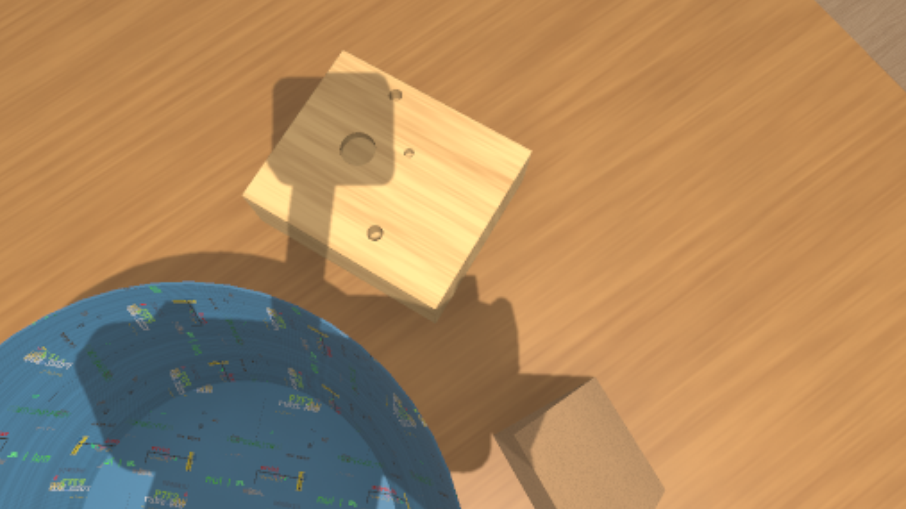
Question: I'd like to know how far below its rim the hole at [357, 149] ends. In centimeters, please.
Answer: 0.6

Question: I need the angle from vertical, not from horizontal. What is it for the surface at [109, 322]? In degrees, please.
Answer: 14

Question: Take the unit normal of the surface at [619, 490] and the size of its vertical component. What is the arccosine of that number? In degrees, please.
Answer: 57

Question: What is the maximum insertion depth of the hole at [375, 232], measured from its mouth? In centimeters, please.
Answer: 1.2

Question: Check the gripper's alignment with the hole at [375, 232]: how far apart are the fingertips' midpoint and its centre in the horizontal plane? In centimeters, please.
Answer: 12.4

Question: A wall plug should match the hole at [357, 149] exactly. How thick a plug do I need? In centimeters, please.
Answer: 1.9

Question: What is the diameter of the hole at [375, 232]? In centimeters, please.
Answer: 0.9

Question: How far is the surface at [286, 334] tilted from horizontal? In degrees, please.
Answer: 73

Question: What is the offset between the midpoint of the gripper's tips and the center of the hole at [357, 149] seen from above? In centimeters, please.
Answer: 17.2

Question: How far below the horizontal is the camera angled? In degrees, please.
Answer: 74

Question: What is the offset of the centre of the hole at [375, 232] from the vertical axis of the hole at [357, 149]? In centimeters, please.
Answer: 4.8

